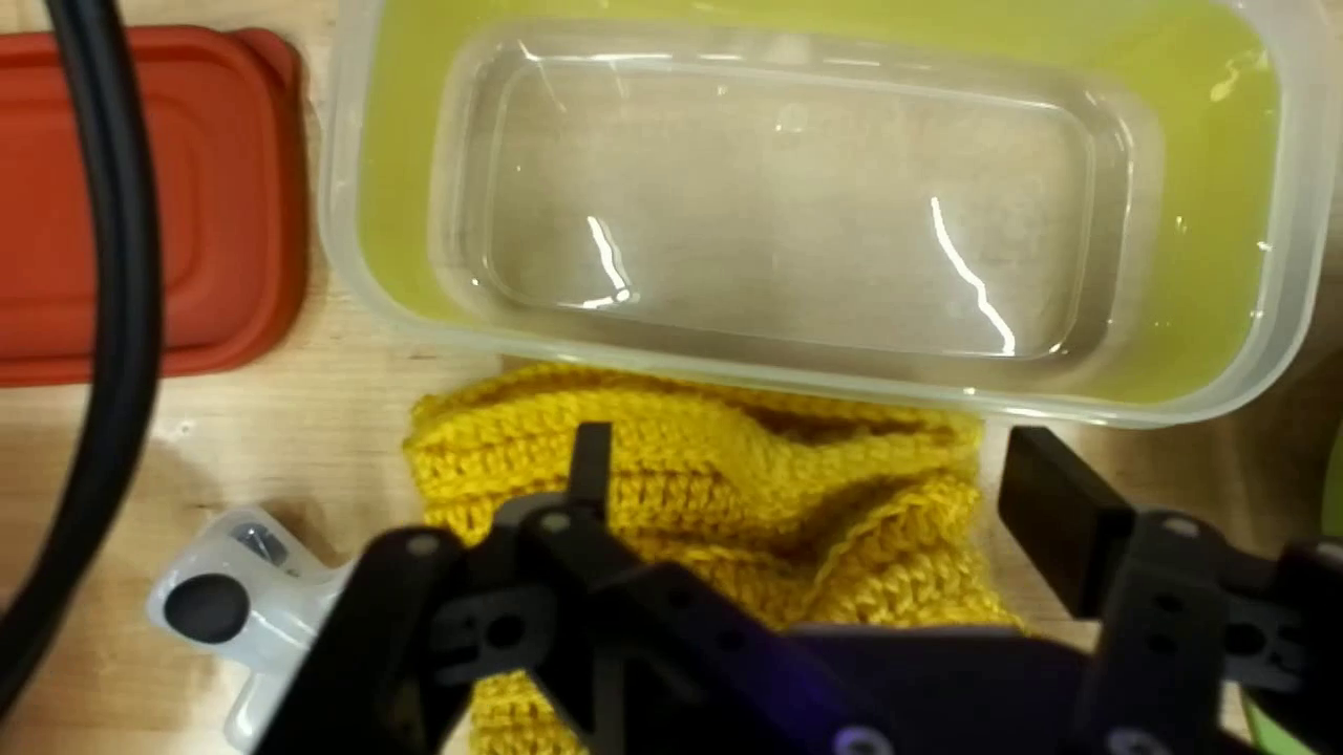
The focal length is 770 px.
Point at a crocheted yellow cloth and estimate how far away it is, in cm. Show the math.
Position in the image: (691, 502)
Edges: (410, 464), (968, 532)
Span in pixels = sqrt((968 - 410)^2 + (532 - 464)^2) = 562 px
Physical span: about 16.4 cm
Depth = focal length * physical span / span in pixels = 770 * 16.4 / 562 = 22.5 cm
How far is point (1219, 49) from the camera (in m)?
0.203
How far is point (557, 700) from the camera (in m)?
0.111
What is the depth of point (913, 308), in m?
0.253
